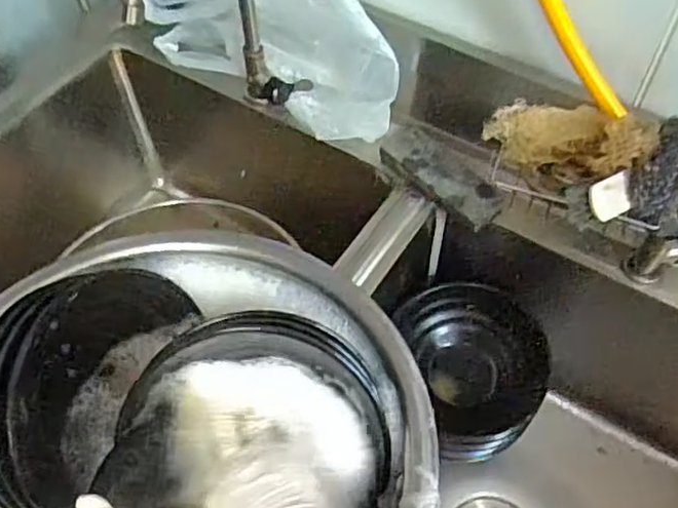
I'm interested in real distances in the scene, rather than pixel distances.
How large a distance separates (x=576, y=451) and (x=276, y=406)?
1.765ft

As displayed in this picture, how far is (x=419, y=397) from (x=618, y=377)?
519 mm

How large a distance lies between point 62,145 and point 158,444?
23.11 inches

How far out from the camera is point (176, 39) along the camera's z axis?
2.911 ft

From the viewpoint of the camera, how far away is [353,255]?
717 mm

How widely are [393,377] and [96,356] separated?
24.4 cm

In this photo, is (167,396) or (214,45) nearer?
(167,396)

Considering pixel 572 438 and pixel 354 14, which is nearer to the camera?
pixel 354 14

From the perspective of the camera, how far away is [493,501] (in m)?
0.799

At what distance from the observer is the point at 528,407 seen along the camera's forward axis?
784 mm

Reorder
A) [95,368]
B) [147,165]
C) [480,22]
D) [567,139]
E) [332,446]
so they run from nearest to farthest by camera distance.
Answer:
[332,446]
[95,368]
[567,139]
[480,22]
[147,165]

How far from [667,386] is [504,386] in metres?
0.211

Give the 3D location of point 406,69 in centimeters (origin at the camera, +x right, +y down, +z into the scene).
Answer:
(7.8, -21.5, 77.7)

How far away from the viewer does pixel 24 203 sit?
0.929 metres

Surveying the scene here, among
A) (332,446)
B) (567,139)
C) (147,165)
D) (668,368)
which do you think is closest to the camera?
(332,446)

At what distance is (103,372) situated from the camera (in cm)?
54.7

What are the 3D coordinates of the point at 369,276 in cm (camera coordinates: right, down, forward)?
(3.2, 2.4, 70.1)

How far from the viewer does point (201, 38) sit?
2.872 ft

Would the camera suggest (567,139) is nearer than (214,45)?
Yes

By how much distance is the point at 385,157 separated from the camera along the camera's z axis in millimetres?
779

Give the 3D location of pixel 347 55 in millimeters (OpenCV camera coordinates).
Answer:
(10, -227, 766)

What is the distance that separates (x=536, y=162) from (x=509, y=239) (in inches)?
6.25

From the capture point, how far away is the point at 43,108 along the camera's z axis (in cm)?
89.3
